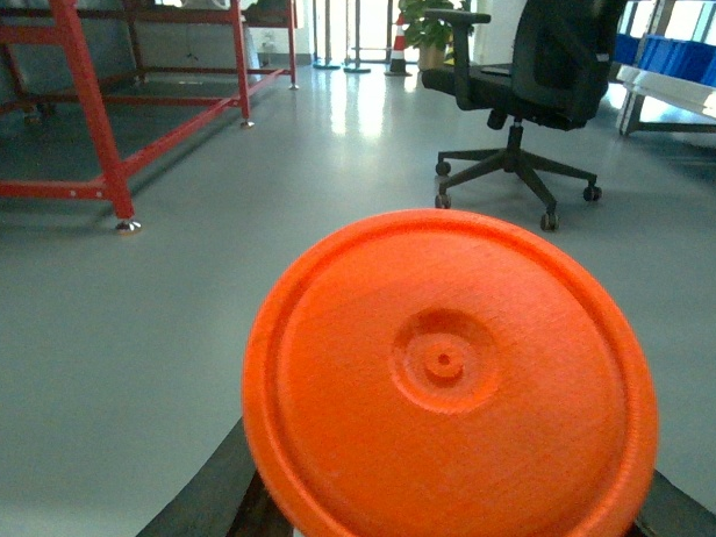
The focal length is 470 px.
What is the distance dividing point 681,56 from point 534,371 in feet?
8.343

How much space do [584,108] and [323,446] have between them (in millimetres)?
1633

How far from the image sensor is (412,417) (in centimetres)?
6.2

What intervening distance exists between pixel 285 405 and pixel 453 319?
0.083ft

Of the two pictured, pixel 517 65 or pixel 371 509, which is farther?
pixel 517 65

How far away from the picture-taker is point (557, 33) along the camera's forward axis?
133.6cm

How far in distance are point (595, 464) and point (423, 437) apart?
0.073 ft

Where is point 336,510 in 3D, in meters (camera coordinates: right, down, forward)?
(-0.003, 0.032, 0.060)

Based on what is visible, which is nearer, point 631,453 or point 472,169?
point 631,453

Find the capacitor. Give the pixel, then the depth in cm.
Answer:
(452,378), 6.2 cm

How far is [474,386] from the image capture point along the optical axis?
6.2cm

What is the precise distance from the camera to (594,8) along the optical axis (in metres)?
1.394

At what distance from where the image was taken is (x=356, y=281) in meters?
0.065

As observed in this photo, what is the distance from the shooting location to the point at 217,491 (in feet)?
0.217

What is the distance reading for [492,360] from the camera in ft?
0.206

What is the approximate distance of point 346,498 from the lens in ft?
0.199

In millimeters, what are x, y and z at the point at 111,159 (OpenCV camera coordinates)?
(-712, -314, 1370)

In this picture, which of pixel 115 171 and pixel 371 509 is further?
pixel 115 171
